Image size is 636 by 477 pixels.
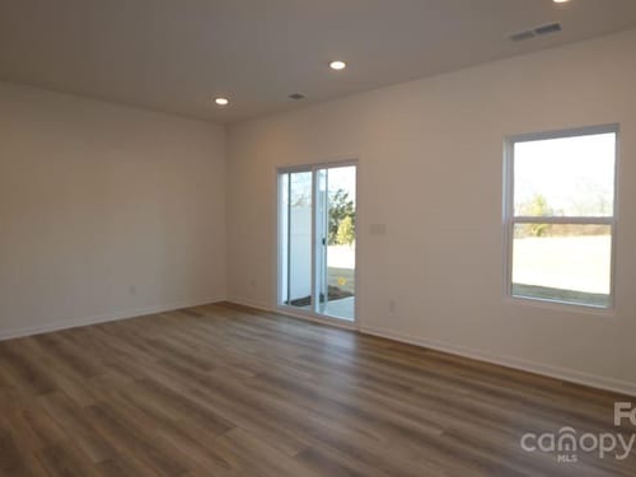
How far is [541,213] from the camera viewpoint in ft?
12.0

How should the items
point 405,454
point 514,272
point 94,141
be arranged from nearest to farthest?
point 405,454
point 514,272
point 94,141

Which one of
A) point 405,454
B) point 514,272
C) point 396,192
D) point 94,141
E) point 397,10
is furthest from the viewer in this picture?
point 94,141

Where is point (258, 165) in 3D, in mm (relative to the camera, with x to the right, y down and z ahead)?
(-879, -1095, 6237)

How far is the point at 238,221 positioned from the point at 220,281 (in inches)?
41.5

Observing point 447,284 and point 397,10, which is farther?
point 447,284

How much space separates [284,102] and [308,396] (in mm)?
3693

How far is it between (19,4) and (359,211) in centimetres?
349

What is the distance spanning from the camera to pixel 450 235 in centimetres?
409

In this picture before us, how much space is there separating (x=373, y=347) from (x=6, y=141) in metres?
4.64

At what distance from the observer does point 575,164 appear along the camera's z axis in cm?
346

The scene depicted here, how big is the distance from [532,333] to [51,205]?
18.0 feet

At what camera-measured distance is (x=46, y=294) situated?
509 cm

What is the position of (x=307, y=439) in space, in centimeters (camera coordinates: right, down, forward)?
(-6, 125, 256)

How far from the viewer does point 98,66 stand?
4.19 meters

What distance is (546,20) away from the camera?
9.75 ft

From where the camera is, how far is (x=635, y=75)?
3034 mm

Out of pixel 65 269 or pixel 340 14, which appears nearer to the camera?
pixel 340 14

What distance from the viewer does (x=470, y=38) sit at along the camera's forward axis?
10.8 ft

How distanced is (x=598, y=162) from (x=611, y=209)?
41 centimetres

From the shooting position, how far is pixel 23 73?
14.5 ft

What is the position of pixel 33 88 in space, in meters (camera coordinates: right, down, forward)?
(-3.26, -1.73, 4.90)
